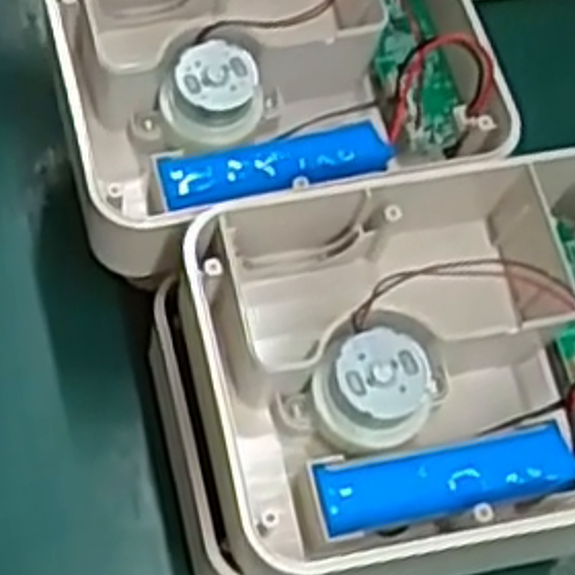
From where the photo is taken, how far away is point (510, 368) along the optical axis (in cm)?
36.2

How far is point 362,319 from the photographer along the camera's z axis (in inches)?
12.67

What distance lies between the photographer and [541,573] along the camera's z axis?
38.9cm

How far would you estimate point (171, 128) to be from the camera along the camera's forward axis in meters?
0.365

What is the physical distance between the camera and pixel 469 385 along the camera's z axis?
0.363 metres

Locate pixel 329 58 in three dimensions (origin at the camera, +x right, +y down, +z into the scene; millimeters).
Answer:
(13, -70, 374)

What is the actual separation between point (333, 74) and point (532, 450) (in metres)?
0.131

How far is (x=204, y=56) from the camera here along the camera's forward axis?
357mm

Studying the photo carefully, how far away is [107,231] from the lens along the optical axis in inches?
13.36

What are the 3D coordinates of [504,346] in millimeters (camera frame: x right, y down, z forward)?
(61, 16, 360)

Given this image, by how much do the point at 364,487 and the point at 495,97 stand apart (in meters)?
0.123

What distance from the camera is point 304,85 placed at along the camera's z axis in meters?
0.385

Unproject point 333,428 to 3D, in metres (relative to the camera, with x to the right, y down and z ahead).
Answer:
(0.012, 0.037, 0.333)

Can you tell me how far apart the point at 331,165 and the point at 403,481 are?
91mm

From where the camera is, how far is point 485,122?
1.209 feet
